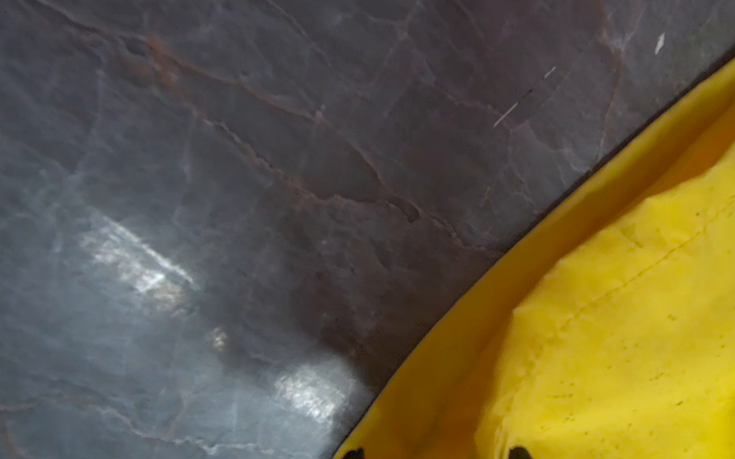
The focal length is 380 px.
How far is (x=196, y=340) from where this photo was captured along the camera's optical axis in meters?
0.113

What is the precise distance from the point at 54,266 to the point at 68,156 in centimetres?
2.5

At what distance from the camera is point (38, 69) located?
0.097 metres

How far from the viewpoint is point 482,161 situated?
0.113 meters

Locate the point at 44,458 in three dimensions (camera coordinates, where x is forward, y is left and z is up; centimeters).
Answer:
(11.5, 8.2, -5.7)

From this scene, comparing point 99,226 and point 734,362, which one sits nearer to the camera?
point 99,226

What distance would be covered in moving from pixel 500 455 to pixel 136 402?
4.14 inches

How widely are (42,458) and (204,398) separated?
0.040m

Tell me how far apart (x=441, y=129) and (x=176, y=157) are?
0.067 metres

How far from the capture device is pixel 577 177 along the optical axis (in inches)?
4.63

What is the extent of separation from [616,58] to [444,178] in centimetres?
6.6

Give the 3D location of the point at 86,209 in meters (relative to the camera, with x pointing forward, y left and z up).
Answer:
(0.104, 0.064, 0.004)

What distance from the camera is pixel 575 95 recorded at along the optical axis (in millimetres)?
112

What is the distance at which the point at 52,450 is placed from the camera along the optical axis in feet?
0.376

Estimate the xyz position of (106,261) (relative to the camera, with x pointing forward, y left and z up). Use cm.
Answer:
(10.6, 6.2, -0.8)

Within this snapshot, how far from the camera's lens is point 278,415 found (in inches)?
4.77

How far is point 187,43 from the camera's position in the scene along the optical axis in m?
0.099

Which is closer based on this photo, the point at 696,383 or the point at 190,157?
the point at 190,157

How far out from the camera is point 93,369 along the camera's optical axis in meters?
0.111

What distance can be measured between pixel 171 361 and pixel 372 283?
2.24 inches

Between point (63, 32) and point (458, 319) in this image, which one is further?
point (458, 319)
